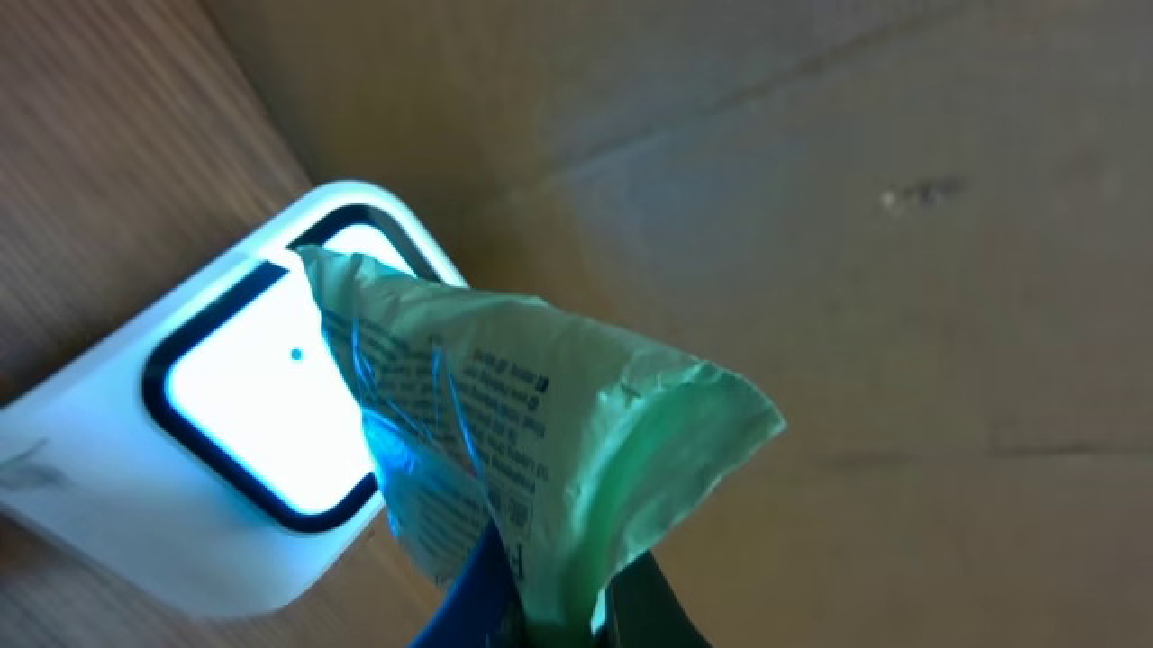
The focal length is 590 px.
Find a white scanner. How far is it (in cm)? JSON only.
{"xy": [236, 432], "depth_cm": 15.4}
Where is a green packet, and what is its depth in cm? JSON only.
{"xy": [539, 414], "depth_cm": 7.5}
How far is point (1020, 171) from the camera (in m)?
0.16
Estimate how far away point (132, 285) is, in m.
0.20
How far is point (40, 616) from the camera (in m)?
0.16
